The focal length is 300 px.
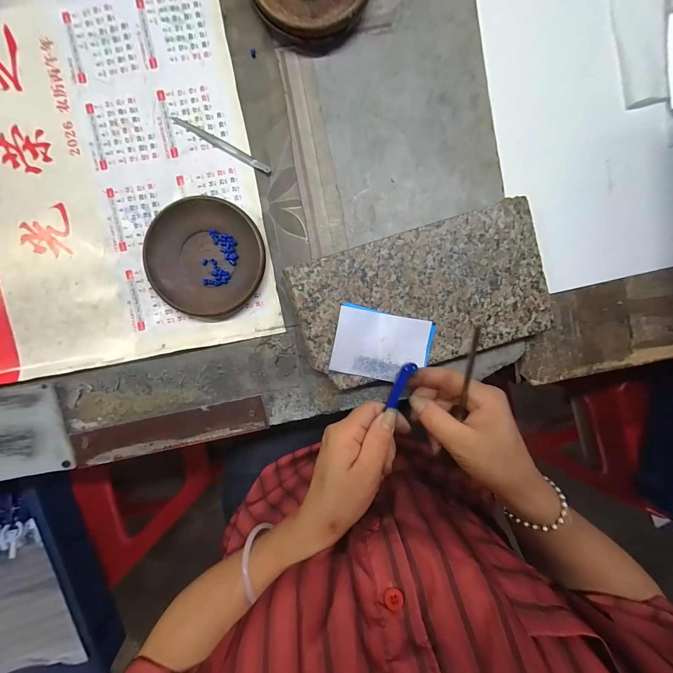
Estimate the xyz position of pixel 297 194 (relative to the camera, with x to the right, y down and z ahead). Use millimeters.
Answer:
(-40, -145, 309)

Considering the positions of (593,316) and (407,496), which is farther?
(593,316)

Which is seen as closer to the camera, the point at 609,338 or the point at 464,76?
the point at 464,76

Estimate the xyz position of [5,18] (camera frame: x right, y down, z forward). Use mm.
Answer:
(-315, -302, 286)

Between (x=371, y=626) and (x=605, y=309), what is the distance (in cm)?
37.5

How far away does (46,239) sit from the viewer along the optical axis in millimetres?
304

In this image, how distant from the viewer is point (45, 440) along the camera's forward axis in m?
0.311

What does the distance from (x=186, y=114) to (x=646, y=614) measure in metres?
0.588

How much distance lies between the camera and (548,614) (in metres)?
0.189

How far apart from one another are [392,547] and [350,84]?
0.417 metres

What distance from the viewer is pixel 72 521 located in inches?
19.20

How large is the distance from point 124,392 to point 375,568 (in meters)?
0.295

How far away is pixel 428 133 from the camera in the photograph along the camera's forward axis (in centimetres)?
30.7

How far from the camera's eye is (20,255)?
30.7 cm

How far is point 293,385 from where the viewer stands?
32.3 centimetres

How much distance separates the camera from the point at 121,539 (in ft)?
1.927

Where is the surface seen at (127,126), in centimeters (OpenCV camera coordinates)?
(-20.7, -20.7, 29.7)

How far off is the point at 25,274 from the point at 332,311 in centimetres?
31.7

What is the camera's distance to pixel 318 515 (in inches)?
9.45

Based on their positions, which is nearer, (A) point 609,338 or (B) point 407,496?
(B) point 407,496

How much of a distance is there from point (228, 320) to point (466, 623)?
0.303 m
